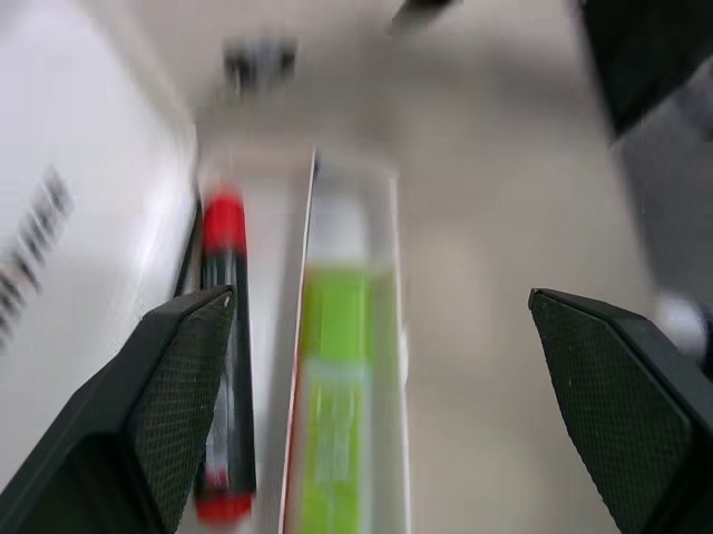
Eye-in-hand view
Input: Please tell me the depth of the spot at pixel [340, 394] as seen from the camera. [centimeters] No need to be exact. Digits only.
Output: 15
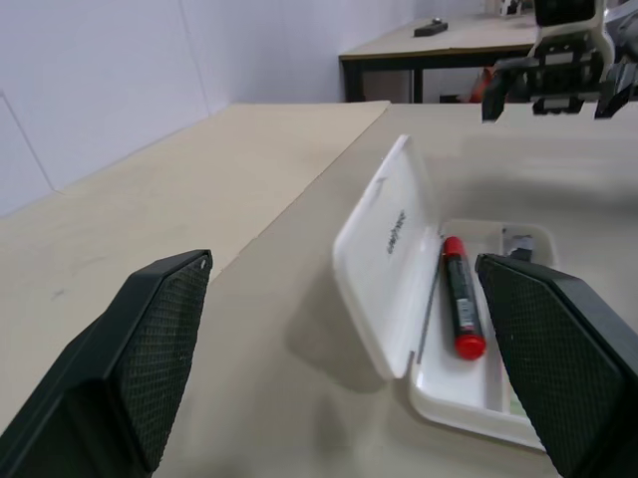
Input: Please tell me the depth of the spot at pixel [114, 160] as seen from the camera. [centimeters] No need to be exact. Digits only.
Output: 66
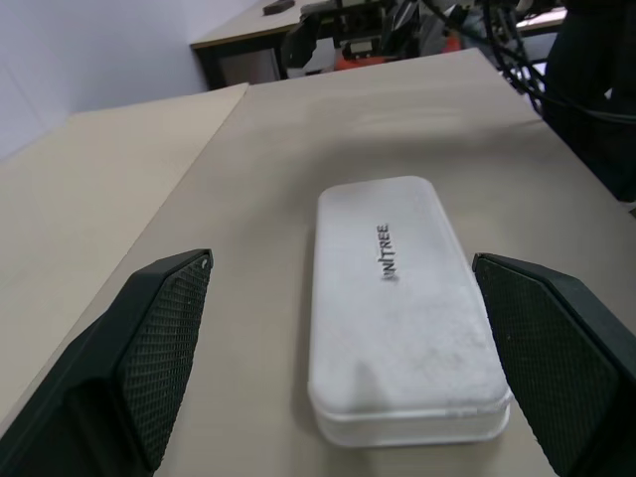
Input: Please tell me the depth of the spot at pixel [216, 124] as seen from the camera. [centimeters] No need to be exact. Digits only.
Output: 57
